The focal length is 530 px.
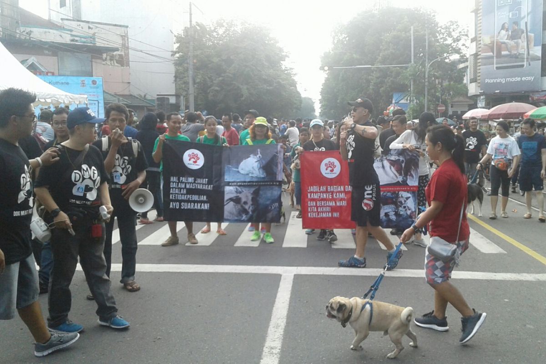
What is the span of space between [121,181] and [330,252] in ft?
10.8

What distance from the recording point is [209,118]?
28.7 feet

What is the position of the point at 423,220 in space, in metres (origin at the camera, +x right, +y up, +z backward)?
(1.20, -0.31, -4.21)

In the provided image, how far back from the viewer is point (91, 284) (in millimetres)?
4551

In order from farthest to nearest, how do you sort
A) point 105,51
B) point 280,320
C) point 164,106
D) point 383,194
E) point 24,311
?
point 105,51 > point 164,106 > point 383,194 > point 280,320 > point 24,311

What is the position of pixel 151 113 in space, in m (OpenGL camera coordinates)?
(-2.06, 1.17, -8.92)

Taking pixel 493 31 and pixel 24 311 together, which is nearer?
pixel 24 311

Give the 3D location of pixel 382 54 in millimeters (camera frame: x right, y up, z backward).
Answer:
(10158, 11756, -48781)

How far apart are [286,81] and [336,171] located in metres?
38.2

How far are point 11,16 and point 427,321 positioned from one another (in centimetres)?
4103

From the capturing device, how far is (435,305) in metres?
4.66

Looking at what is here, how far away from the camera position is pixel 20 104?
3684mm

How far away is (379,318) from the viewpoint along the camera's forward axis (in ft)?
13.1

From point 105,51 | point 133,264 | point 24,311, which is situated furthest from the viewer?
point 105,51

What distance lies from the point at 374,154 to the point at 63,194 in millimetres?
3635

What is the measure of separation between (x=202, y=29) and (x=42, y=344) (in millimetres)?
41728

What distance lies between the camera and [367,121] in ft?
20.9

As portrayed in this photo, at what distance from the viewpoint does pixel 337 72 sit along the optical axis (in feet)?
191

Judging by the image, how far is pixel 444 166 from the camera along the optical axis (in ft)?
14.0

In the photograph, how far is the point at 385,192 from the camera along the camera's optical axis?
826 cm

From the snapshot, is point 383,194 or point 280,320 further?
point 383,194

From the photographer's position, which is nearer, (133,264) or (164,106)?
(133,264)

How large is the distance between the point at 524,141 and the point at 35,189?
31.1 feet
